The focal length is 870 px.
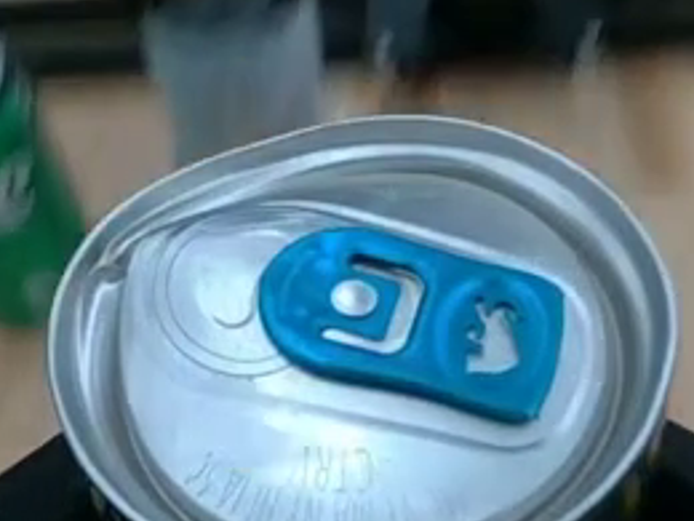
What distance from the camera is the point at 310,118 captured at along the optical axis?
0.296 metres

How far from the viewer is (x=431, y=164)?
0.088 meters

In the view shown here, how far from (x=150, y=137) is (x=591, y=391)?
42.9 cm

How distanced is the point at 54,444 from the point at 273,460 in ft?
0.095

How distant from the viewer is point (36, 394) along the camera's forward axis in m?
0.371

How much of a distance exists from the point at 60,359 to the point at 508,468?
1.52 inches

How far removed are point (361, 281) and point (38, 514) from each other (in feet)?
0.109

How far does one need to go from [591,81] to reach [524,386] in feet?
1.396

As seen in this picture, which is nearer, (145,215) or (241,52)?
(145,215)

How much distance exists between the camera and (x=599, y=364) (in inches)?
2.85

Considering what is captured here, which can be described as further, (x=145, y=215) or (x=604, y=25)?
(x=604, y=25)

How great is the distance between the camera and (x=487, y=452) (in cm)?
6.8

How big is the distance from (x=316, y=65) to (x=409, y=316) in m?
0.229

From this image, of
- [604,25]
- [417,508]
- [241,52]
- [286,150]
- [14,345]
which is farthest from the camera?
[604,25]

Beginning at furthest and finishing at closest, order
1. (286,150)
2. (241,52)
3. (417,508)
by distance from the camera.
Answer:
1. (241,52)
2. (286,150)
3. (417,508)

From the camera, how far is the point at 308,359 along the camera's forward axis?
71mm

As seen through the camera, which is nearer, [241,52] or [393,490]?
[393,490]

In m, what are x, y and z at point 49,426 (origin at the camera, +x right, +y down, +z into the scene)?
(-0.125, 0.070, 0.359)

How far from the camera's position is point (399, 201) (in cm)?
8.5

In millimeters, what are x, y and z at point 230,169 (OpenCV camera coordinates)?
(-12, -9, 87)

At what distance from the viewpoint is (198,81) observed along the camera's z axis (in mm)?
273

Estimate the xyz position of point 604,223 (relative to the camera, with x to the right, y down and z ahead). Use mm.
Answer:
(23, -3, 81)

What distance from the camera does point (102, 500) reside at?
0.069 m
